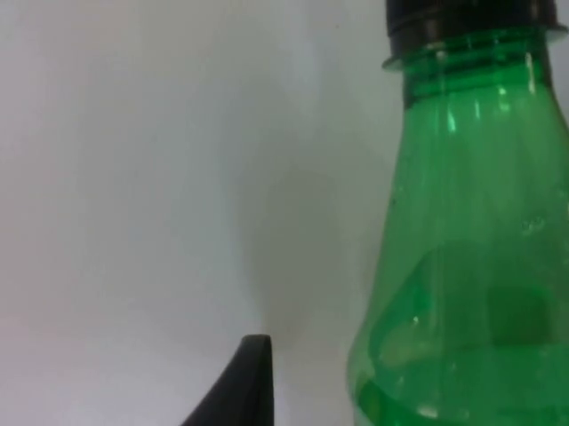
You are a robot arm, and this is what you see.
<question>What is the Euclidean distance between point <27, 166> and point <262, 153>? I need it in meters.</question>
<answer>0.057 m</answer>
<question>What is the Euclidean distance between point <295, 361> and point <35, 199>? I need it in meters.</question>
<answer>0.076 m</answer>
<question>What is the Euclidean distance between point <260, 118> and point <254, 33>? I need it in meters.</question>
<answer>0.020 m</answer>
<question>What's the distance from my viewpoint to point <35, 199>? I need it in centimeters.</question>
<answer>13.3 cm</answer>
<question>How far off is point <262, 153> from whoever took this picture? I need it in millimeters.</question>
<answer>135 mm</answer>
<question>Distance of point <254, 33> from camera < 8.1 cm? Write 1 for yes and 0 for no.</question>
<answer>0</answer>
